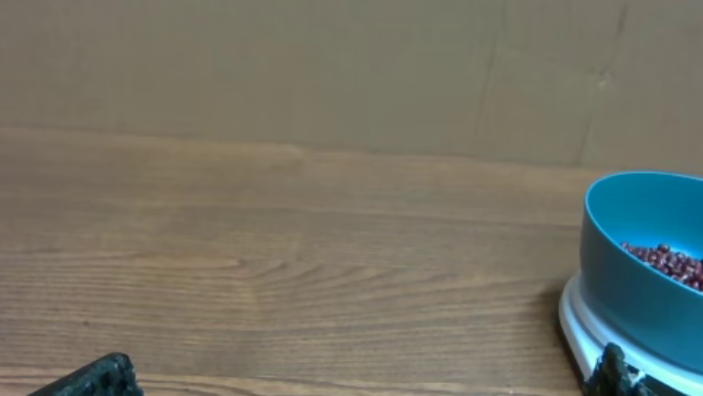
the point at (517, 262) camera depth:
17in
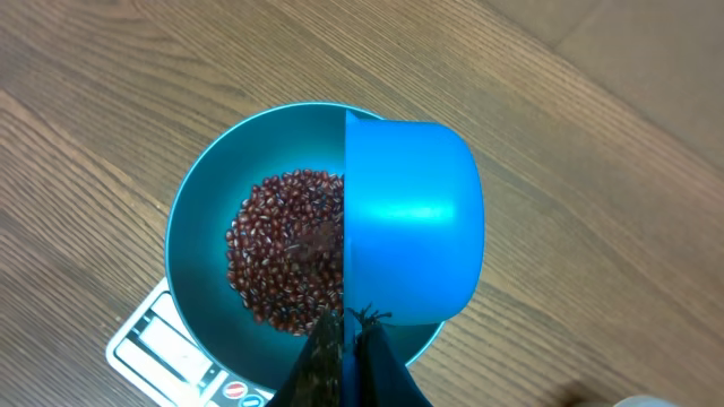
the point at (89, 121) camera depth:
12in
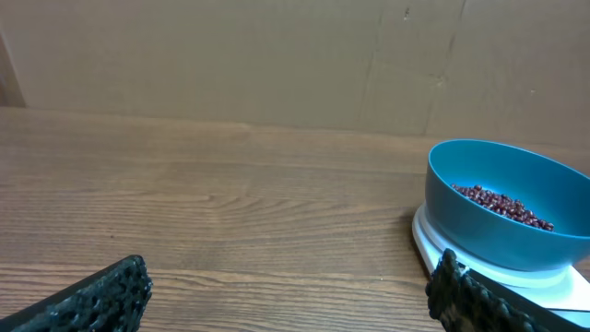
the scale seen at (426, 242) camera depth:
13in
